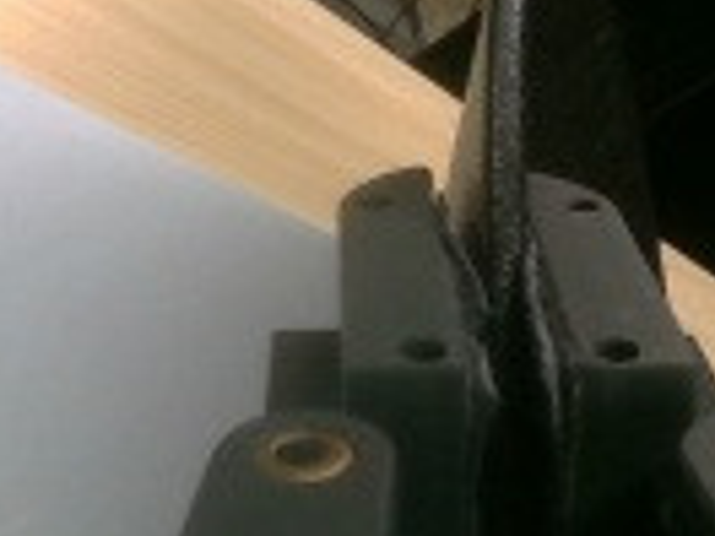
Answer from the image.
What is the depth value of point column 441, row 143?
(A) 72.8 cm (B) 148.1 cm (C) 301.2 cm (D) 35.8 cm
D
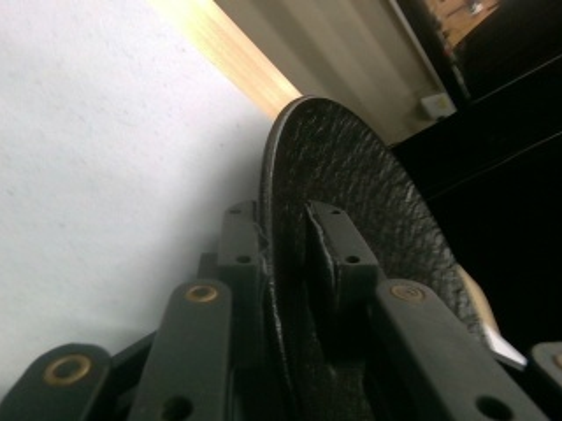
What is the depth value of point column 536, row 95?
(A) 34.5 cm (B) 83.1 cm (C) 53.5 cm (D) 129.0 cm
D
